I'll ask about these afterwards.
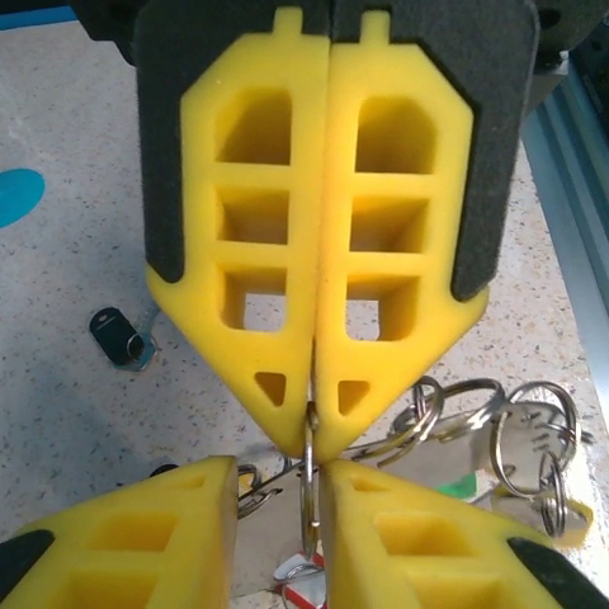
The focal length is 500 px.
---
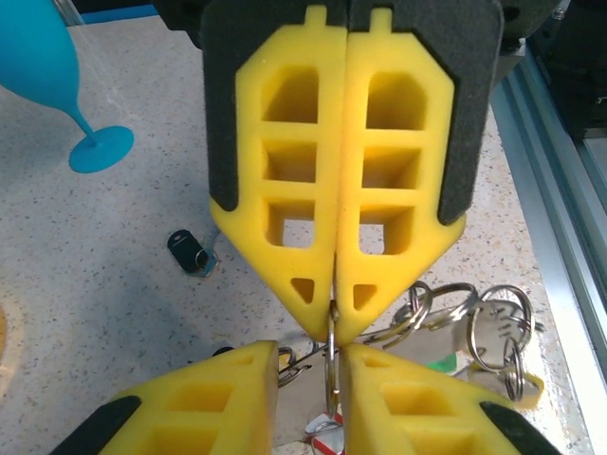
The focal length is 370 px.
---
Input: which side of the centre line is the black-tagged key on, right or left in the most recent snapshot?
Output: left
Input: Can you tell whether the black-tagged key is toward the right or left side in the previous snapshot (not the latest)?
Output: left
